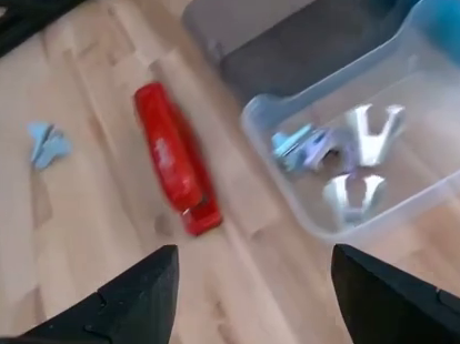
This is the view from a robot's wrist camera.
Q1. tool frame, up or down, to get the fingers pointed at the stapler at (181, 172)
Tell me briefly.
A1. It's down in the gripper's frame.

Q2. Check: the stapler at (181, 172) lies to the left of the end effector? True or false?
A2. True.

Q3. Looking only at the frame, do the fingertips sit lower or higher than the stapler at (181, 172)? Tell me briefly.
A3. In the frame, the fingertips appear lower than the stapler at (181, 172).

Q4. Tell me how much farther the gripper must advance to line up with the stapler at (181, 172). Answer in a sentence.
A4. Depth-wise, along the approach, the stapler at (181, 172) lies in front of the fingers by 8.4 in.

